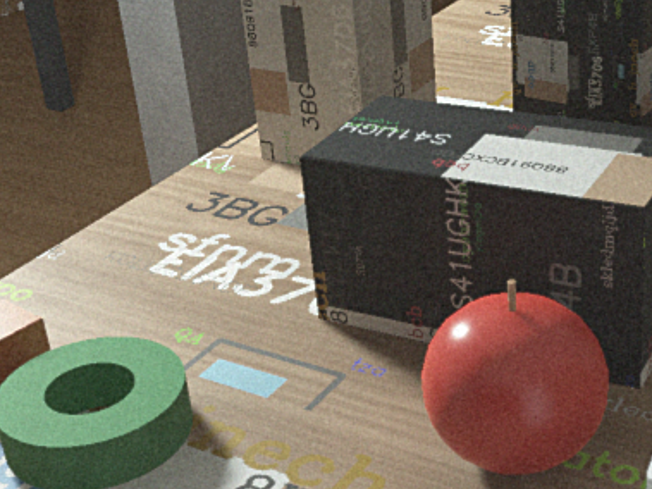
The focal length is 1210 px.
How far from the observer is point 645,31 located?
495 mm

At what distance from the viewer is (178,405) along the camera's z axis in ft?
1.368

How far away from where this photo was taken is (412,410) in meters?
0.427

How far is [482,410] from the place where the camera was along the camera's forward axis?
362mm

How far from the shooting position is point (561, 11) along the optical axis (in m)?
0.513
